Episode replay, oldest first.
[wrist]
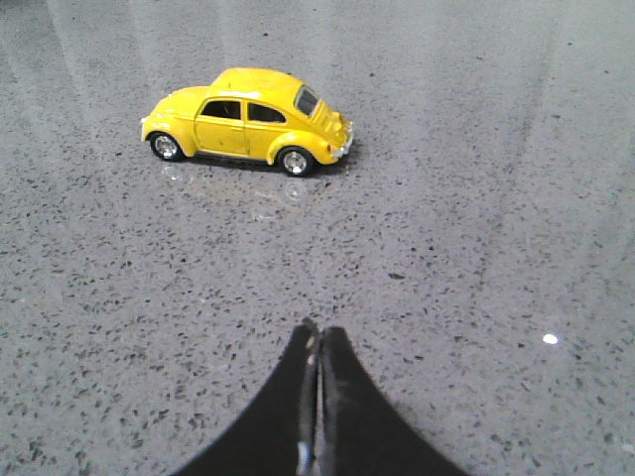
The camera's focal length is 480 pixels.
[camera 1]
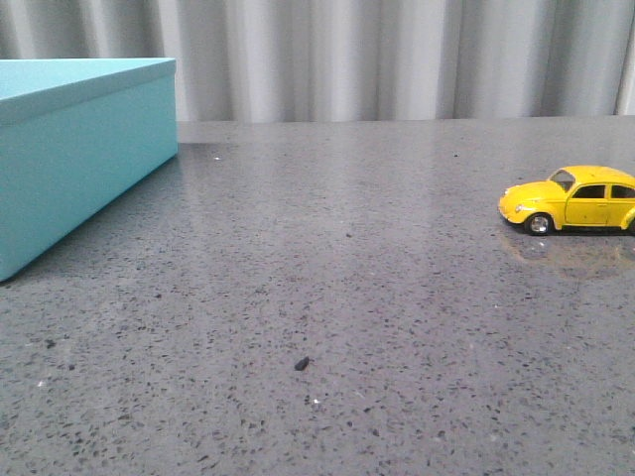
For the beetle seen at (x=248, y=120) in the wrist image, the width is 4.7 centimetres.
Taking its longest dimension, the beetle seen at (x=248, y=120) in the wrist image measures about 10.5 centimetres.
